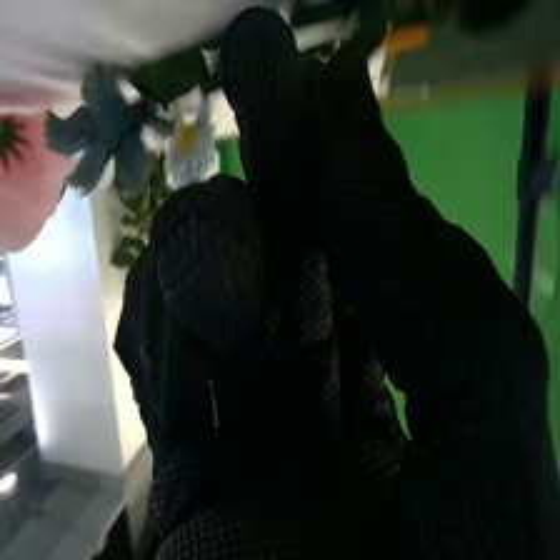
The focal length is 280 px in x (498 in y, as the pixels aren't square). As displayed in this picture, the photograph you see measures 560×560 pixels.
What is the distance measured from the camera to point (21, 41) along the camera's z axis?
0.276ft

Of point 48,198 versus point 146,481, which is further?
point 146,481

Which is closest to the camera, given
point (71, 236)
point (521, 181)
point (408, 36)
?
point (408, 36)

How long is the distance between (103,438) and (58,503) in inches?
23.99

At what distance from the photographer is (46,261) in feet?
8.443

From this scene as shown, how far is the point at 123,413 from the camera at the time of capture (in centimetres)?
283.0

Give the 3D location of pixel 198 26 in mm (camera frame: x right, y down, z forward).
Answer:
(-27, -45, 89)

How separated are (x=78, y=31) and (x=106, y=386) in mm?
3134

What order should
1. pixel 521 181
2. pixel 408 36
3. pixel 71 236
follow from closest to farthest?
1. pixel 408 36
2. pixel 521 181
3. pixel 71 236

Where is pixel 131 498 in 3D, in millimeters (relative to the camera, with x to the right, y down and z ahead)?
(-1617, 1328, 2993)

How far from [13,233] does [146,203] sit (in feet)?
9.375

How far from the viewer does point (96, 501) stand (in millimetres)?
2843

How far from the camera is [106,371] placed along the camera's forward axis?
8.747ft

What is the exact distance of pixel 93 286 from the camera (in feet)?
8.408

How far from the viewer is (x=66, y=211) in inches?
98.10

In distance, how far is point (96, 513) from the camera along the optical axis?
9.084 feet

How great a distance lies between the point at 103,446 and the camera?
2789 millimetres

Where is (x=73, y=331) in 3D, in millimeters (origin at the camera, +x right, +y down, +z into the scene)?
(-1969, 283, 2639)

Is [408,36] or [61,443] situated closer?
[408,36]

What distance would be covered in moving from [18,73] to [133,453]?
3416mm

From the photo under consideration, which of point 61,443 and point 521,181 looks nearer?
point 521,181

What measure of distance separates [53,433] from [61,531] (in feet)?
1.799
